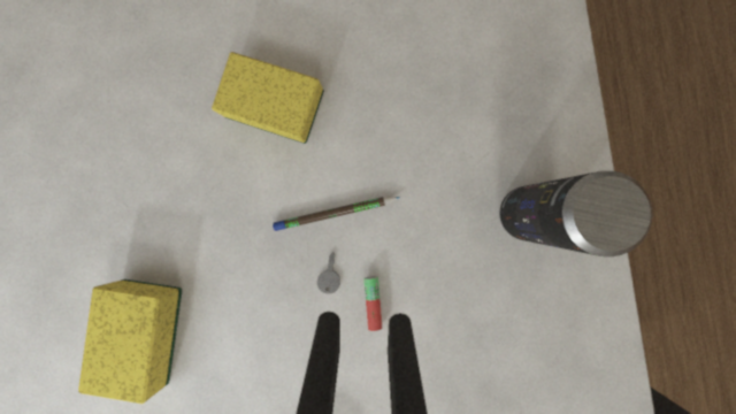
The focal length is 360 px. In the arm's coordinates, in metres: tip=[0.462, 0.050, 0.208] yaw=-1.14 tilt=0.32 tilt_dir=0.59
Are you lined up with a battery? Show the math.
Battery: pixel (373, 304)
Spot straight below the gripper: (378, 258)
Gap right in the image ≈ -0.004 m
Gap up in the image ≈ -0.041 m
Image right, in the arm's axes = (cos(yaw), sin(yaw)) = (cos(-1.14), sin(-1.14)) = (0.418, -0.909)
Image up, in the arm's axes = (-sin(yaw), cos(yaw)) = (0.909, 0.418)
Move = gap right × image right + gap up × image up = -0.004 × (0.418, -0.909) + (-0.041) × (0.909, 0.418) = (-0.039, -0.014) m
Target = tip + move = (0.462, 0.050) + (-0.039, -0.014) = (0.423, 0.036) m
Distance to move = √((-0.039)² + (-0.014)²) = 0.041 m
Lined up (within 0.02 m)? 0.041 ≥ 0.02, so no
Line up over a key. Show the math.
Key: pixel (329, 277)
Spot straight below the gripper: (378, 258)
Gap right in the image ≈ -0.048 m
Gap up in the image ≈ -0.020 m
Image right, in the arm's axes = (cos(yaw), sin(yaw)) = (cos(-1.14), sin(-1.14)) = (0.418, -0.909)
Image up, in the arm's axes = (-sin(yaw), cos(yaw)) = (0.909, 0.418)
Move = gap right × image right + gap up × image up = -0.048 × (0.418, -0.909) + (-0.020) × (0.909, 0.418) = (-0.038, 0.035) m
Target = tip + move = (0.462, 0.050) + (-0.038, 0.035) = (0.424, 0.085) m
Distance to move = √((-0.038)² + 0.035²) = 0.052 m
Lined up before moving (within 0.02 m)? 0.052 ≥ 0.02, so no
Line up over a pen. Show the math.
Pen: pixel (332, 213)
Spot straight below the gripper: (378, 258)
Gap right in the image ≈ -0.045 m
Gap up in the image ≈ 0.044 m
Image right, in the arm's axes = (cos(yaw), sin(yaw)) = (cos(-1.14), sin(-1.14)) = (0.418, -0.909)
Image up, in the arm's axes = (-sin(yaw), cos(yaw)) = (0.909, 0.418)
Move = gap right × image right + gap up × image up = -0.045 × (0.418, -0.909) + 0.044 × (0.909, 0.418) = (0.021, 0.059) m
Target = tip + move = (0.462, 0.050) + (0.021, 0.059) = (0.483, 0.109) m
Distance to move = √(0.021² + 0.059²) = 0.063 m
Lined up before moving (within 0.02 m)? 0.063 ≥ 0.02, so no
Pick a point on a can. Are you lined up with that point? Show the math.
Can: pixel (581, 213)
Spot straight below the gripper: (378, 258)
Gap right in the image ≈ 0.125 m
Gap up in the image ≈ 0.048 m
Image right, in the arm's axes = (cos(yaw), sin(yaw)) = (cos(-1.14), sin(-1.14)) = (0.418, -0.909)
Image up, in the arm's axes = (-sin(yaw), cos(yaw)) = (0.909, 0.418)
Move = gap right × image right + gap up × image up = 0.125 × (0.418, -0.909) + 0.048 × (0.909, 0.418) = (0.096, -0.094) m
Target = tip + move = (0.462, 0.050) + (0.096, -0.094) = (0.558, -0.044) m
Distance to move = √(0.096² + (-0.094)²) = 0.134 m
Lined up (within 0.02 m)? 0.134 ≥ 0.02, so no
